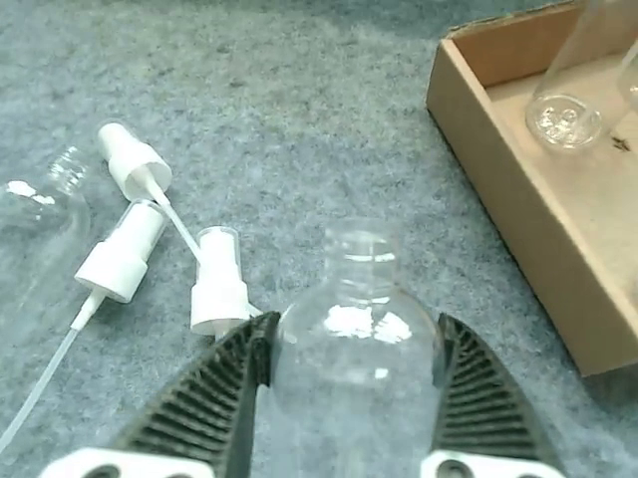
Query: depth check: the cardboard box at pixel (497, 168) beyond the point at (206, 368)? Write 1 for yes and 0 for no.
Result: 1
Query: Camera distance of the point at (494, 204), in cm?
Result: ~20.2 centimetres.
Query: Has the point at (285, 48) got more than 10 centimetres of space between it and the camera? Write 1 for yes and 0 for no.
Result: 1
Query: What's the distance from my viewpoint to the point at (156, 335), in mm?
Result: ~186 millimetres.
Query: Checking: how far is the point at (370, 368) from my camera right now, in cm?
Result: ~10.7 centimetres.
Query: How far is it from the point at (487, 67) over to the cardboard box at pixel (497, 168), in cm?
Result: ~7.1 centimetres.
